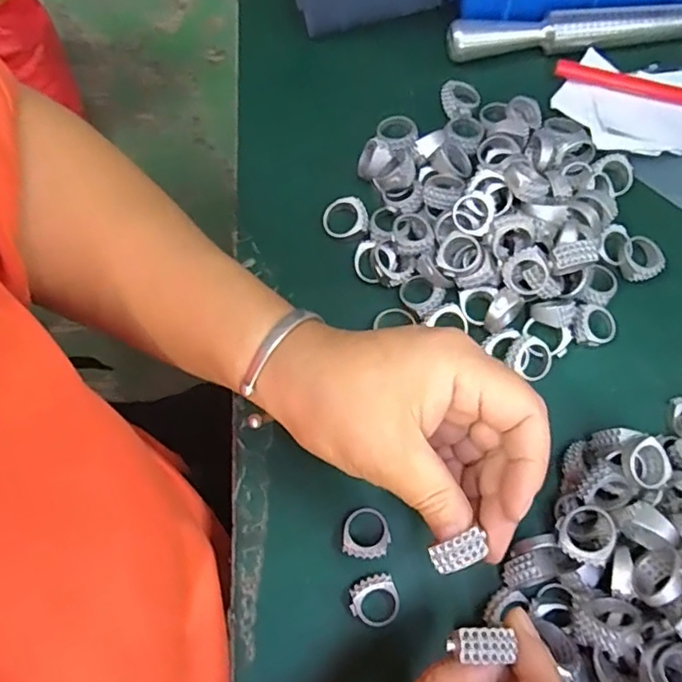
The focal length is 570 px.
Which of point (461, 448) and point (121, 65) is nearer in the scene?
point (461, 448)

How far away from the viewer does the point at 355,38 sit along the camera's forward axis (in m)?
0.370

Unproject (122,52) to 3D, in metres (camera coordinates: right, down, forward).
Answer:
(-0.501, -0.666, 1.384)

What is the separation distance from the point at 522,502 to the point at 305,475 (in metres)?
0.121

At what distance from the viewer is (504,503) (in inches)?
8.23

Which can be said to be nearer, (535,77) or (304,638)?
(304,638)

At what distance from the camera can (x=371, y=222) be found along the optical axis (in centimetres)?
32.1

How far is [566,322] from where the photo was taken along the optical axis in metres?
0.291

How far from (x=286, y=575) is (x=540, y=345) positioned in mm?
172

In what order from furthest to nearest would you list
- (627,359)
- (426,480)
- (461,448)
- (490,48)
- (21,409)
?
(490,48)
(627,359)
(461,448)
(426,480)
(21,409)

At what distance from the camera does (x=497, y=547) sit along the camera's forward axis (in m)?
0.210

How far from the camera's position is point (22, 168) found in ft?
0.773

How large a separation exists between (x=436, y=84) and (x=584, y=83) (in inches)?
3.47

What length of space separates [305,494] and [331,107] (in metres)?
0.233

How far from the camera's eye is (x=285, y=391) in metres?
0.216

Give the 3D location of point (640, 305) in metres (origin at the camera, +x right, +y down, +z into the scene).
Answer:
(0.166, -0.020, 0.304)

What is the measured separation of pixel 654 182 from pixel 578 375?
127 mm

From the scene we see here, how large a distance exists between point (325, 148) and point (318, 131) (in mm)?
13

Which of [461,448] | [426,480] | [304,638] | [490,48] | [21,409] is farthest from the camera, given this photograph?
[490,48]

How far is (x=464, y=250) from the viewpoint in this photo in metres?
0.301

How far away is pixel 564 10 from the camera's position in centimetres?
33.8

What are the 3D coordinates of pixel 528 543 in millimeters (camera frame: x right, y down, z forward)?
(87, 94, 253)

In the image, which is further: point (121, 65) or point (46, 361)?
point (121, 65)
